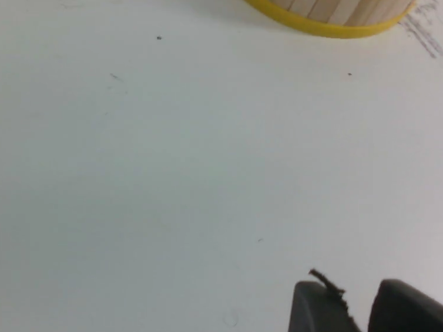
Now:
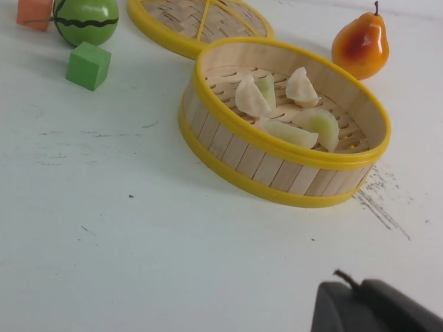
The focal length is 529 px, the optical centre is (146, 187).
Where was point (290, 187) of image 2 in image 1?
[329, 18]
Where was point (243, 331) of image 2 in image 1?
[268, 172]
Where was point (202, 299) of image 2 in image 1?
[229, 143]
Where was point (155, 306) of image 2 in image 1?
[183, 152]
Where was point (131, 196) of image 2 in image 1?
[159, 38]
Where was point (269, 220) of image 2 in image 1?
[303, 55]
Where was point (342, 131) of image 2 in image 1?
out of view
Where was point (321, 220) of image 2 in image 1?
[360, 52]
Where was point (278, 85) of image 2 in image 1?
out of view
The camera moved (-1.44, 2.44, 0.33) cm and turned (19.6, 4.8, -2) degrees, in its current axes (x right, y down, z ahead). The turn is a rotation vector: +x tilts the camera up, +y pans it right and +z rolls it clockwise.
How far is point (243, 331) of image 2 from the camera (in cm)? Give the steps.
Same point in image 1: (268, 172)
Lens distortion: small
Corrected for the turn = (268, 172) rotated by (-19.6, -4.8, 2) degrees = (224, 361)
Disparity in y = 361 - 331 = 30 px
Pixels from centre = 361 - 187 = 174 px
Depth = (focal length × move down - pixels from centre × move ahead) / disparity = (529 × 2.44 - 174 × 0.33) / 30 = (1290.76 - 57.42) / 30 = 1233.34 / 30 = 41.1 cm
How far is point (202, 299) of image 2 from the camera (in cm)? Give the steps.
Same point in image 1: (229, 143)
Lens distortion: small
Corrected for the turn = (229, 143) rotated by (-19.6, -4.8, 2) degrees = (184, 329)
Disparity in y = 329 - 299 = 30 px
Pixels from centre = 329 - 187 = 142 px
Depth = (focal length × move down - pixels from centre × move ahead) / disparity = (529 × 2.44 - 142 × 0.33) / 30 = (1290.76 - 46.86) / 30 = 1243.9 / 30 = 41.5 cm
